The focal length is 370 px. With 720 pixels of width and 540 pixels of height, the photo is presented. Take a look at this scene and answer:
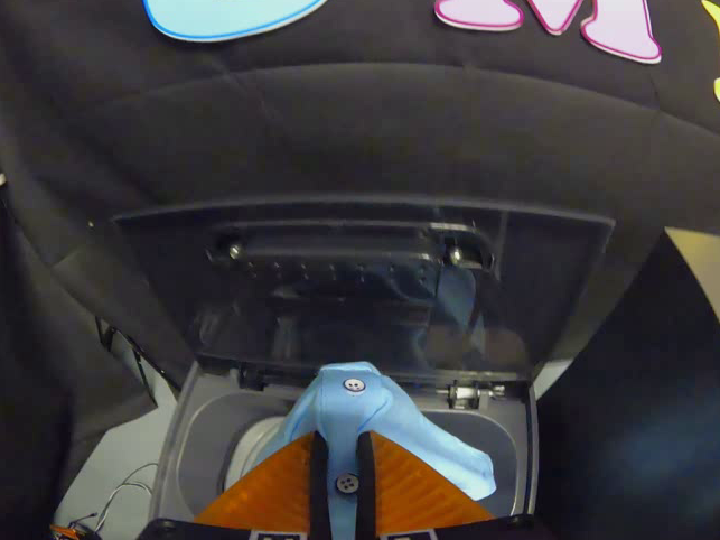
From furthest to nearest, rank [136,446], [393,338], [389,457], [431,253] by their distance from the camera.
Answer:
[136,446]
[393,338]
[431,253]
[389,457]

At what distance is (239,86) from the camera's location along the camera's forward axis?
1.401ft

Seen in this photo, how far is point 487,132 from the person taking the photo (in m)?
0.462

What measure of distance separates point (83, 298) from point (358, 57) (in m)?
0.917

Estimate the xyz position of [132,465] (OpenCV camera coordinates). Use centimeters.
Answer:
(-66.7, 65.3, 77.6)

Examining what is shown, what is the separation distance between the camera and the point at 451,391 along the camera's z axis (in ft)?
1.159

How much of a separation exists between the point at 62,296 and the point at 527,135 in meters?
1.102

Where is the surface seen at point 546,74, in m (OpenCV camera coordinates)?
(0.255, -0.307, 0.382)

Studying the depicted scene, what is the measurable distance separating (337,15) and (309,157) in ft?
0.800

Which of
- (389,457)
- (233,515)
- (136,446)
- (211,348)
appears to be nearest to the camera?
(233,515)

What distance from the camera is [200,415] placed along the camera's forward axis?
0.364m

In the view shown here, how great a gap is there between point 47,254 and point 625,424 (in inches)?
41.96

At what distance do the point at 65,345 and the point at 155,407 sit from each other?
0.390 meters

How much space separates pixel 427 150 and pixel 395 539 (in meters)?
0.514

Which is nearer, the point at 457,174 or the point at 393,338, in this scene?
the point at 393,338

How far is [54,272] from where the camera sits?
685 millimetres

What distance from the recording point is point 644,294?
210 mm

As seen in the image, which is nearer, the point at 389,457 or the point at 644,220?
the point at 389,457

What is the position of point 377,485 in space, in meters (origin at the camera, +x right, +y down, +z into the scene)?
(0.006, 0.077, 0.096)

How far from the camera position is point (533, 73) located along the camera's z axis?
38.5cm

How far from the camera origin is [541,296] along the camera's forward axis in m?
0.255

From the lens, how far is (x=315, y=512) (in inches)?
3.10

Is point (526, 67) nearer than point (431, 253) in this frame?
No
